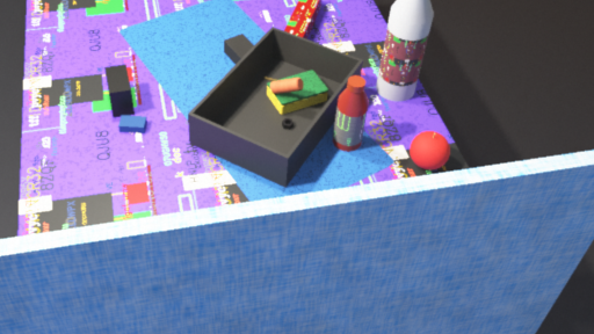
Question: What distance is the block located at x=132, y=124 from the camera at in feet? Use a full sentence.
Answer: The photo places the block located at x=132, y=124 at a depth of 4.1 feet.

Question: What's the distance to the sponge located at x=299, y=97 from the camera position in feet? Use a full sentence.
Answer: The camera is separated from the sponge located at x=299, y=97 by 4.3 feet.

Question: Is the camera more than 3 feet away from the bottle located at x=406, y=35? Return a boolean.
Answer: true

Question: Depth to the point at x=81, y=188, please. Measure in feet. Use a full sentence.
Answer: Measured from the camera, the point at x=81, y=188 is 3.8 feet away.

